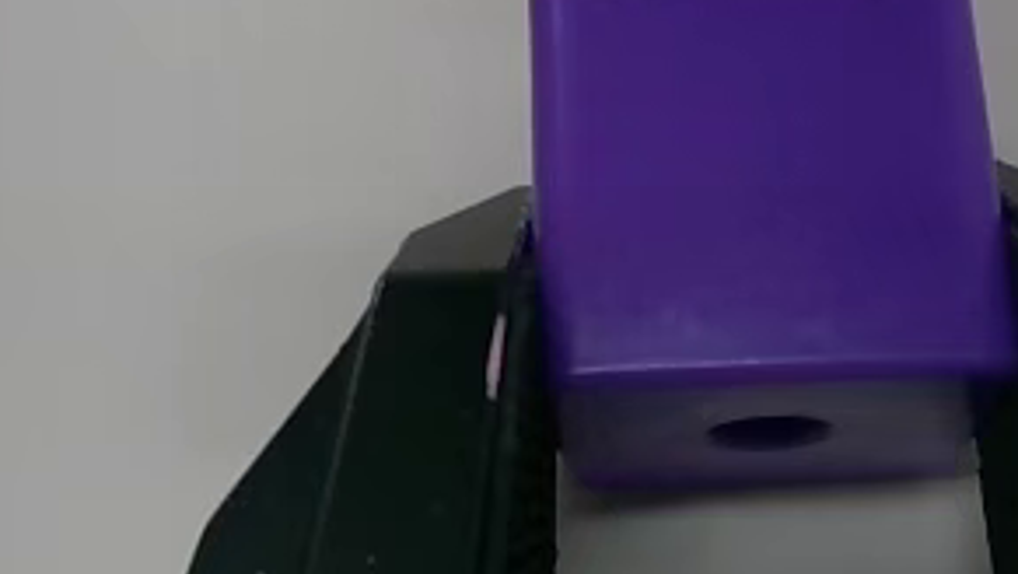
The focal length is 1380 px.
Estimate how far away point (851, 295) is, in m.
0.078
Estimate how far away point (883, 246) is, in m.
0.080
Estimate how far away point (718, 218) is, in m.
0.081
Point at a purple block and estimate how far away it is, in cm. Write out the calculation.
Location: (767, 208)
Endpoints: (537, 233), (998, 204)
Apparent size = √((998 - 537)² + (233 - 204)²) = 462 px
Physical size ≈ 2.7 cm
Distance from the camera = focal length × physical size / apparent size = 1380 × 2.7 / 462 = 8.1 cm
